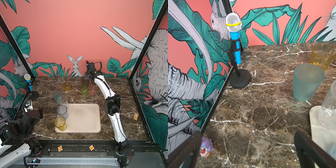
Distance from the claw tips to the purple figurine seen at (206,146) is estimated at 28 cm.
